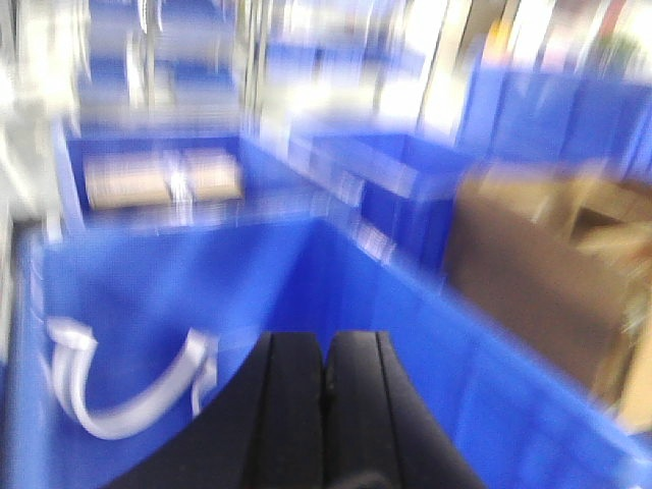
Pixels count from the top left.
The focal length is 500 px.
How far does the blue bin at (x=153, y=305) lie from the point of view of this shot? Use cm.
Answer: around 56.5 cm
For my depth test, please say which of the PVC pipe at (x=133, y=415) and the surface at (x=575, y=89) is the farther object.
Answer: the surface at (x=575, y=89)
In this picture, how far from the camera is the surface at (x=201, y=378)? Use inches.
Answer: around 22.1 in
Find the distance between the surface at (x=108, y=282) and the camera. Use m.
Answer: around 0.531 m
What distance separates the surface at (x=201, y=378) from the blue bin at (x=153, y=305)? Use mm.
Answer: around 98 mm
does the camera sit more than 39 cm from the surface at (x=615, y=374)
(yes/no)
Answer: yes
